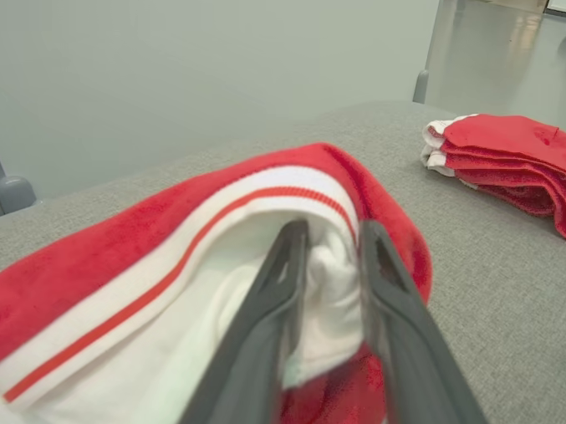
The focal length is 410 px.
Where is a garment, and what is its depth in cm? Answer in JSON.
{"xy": [510, 155], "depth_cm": 31.1}
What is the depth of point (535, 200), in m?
0.317
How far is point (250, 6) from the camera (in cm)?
68.3
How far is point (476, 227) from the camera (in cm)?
33.1
